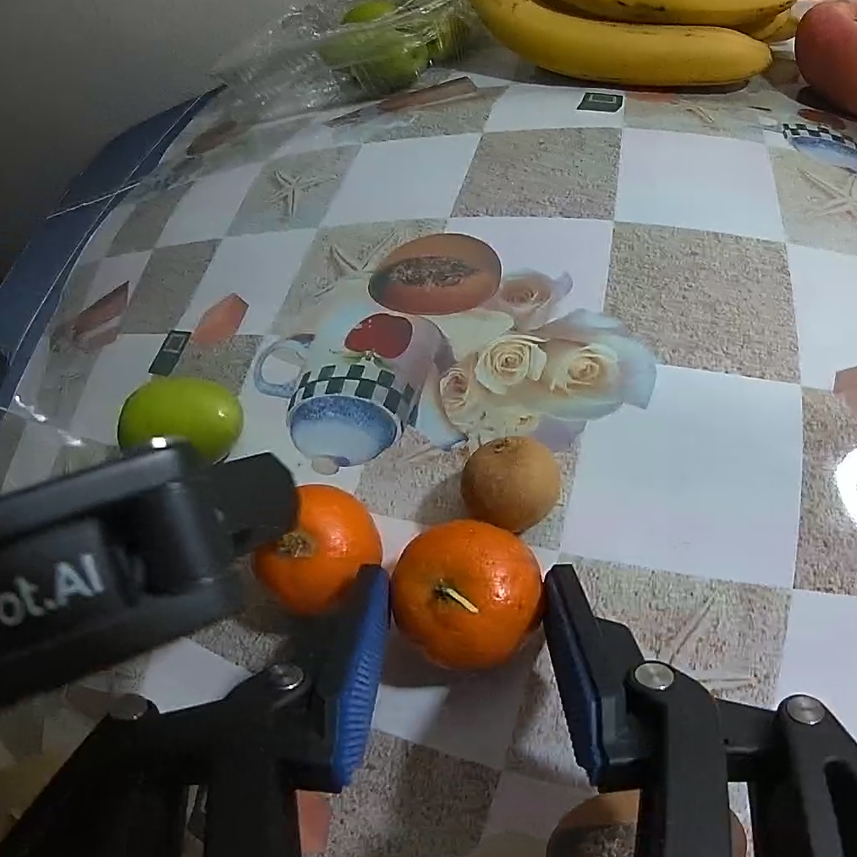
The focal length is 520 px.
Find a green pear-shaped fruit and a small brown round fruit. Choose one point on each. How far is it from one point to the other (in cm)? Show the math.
Green pear-shaped fruit: pixel (193, 409), depth ≈ 16.1 cm
Small brown round fruit: pixel (513, 480), depth ≈ 12.8 cm
Offset in the image plane ≈ 10.7 cm
Depth offset = 16.1 − 12.8 = 3.3 cm
Distance = √(offset in the image plane² + depth offset²) = √(10.7² + 3.3²) = 11.2 cm
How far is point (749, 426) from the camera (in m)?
0.134
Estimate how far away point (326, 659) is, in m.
0.085
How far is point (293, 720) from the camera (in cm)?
7.1
